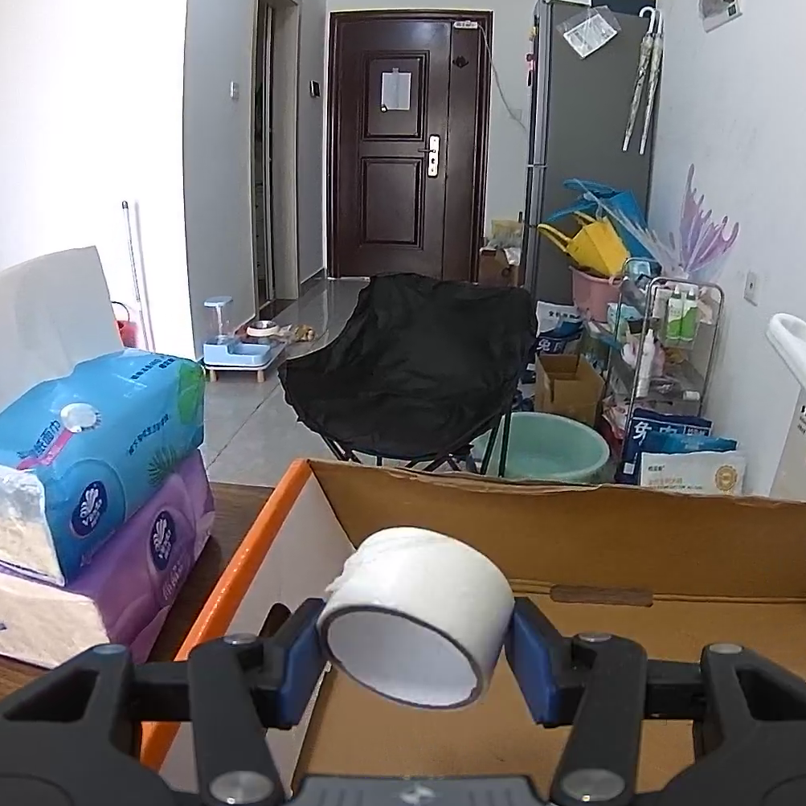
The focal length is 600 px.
Query: What gripper opening do I need for the white tape roll at 415,615?
a: 0.040 metres
b: 0.025 metres
Result: a
Query: Pick the farther one: the cardboard box at 567,387 or the white tape roll at 415,615.
a: the cardboard box
b: the white tape roll
Result: a
